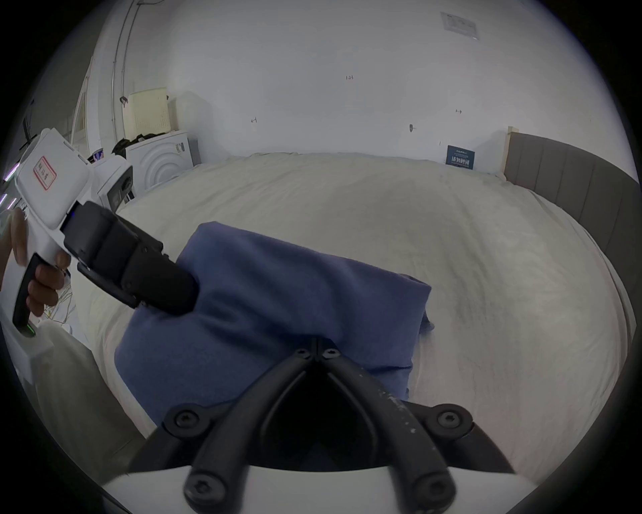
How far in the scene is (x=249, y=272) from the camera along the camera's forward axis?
12.1cm

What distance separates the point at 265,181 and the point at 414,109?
92.0 centimetres

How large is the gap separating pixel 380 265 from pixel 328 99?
1109 mm

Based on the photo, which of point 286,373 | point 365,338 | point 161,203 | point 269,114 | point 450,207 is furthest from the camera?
point 269,114

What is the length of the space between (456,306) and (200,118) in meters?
1.867

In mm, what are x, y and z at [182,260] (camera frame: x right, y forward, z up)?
(-127, 145, -3)

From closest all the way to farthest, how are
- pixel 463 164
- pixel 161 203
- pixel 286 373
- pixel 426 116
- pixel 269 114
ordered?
pixel 286 373 < pixel 161 203 < pixel 426 116 < pixel 463 164 < pixel 269 114

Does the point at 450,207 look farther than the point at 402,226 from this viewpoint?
Yes

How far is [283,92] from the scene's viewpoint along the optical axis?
0.858 m

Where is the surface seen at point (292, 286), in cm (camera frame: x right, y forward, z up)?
(-1.7, 11.5, -1.8)

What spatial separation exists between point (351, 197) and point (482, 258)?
0.780 feet

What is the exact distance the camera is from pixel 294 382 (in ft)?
0.219

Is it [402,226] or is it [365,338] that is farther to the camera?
[402,226]

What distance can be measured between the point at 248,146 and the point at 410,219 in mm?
1313

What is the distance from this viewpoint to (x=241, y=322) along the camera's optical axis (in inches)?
4.39

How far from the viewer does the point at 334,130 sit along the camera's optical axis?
0.942 meters

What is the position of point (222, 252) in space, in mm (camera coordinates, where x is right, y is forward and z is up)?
(-75, 133, 4)

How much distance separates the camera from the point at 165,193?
0.562 meters

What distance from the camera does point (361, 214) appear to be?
0.914 feet

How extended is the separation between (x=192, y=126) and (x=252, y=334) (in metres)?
1.880

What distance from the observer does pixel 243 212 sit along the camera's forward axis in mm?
312

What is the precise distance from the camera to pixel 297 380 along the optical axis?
6.9 centimetres

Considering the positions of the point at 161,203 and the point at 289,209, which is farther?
the point at 161,203
